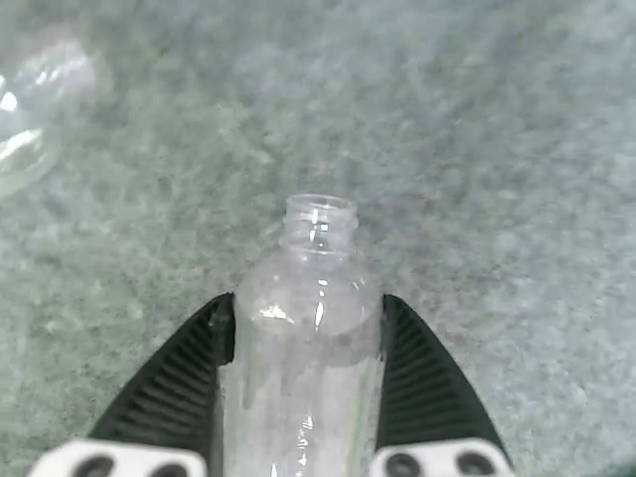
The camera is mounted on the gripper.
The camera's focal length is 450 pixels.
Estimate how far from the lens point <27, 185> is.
Approx. 13.9 cm.

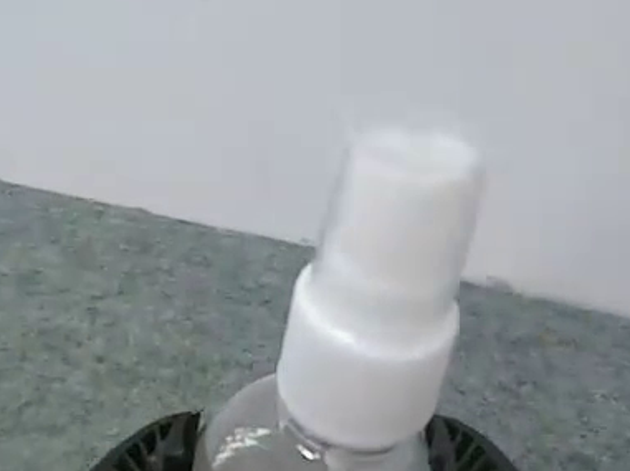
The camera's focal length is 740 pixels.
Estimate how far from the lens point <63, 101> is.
Approx. 37.5 cm.

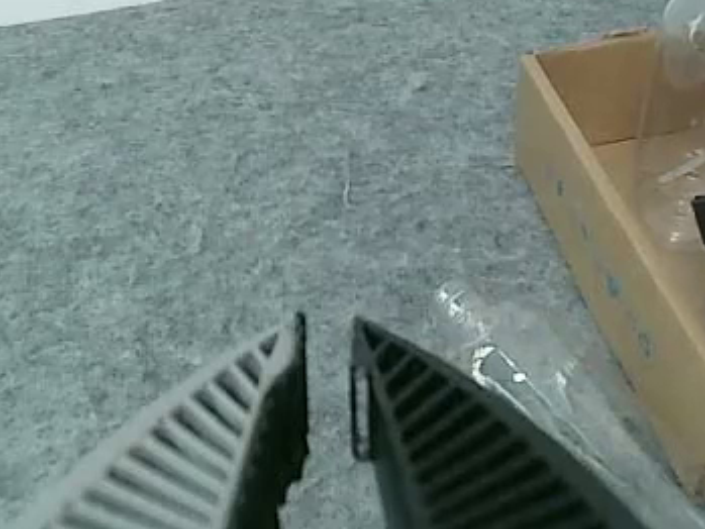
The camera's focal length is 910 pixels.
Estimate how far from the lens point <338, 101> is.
Approx. 40.2 cm.

